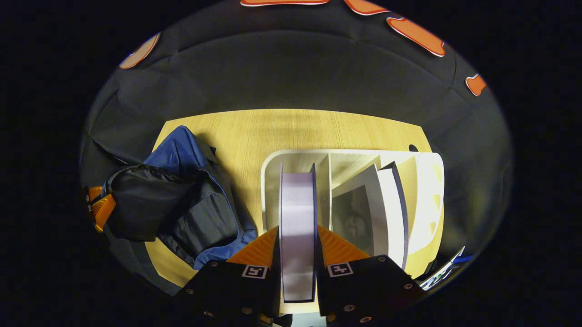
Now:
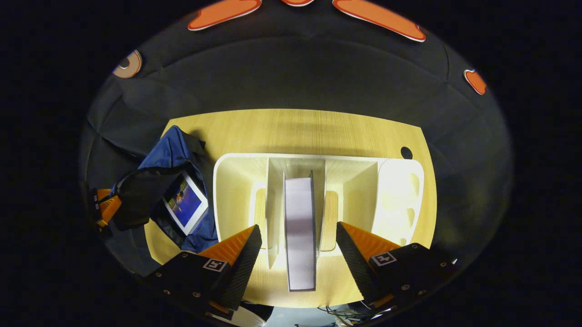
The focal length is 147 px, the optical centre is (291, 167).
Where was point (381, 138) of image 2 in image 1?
[392, 137]
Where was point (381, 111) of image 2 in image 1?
[389, 112]
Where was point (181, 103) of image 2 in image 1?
[185, 101]
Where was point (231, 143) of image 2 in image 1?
[246, 146]
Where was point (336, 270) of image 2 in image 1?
hidden
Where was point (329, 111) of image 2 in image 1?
[343, 113]
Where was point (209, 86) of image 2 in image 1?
[224, 81]
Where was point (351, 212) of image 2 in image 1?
hidden
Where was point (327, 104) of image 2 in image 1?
[343, 106]
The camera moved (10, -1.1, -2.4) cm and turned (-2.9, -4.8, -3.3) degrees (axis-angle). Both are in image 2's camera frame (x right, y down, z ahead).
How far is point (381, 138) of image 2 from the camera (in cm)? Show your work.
In image 1: (392, 137)
Lens distortion: too large to triangulate
Estimated depth ≈ 41.5 cm
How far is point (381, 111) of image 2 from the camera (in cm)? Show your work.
In image 1: (389, 112)
Lens distortion: too large to triangulate
Estimated depth ≈ 38.2 cm
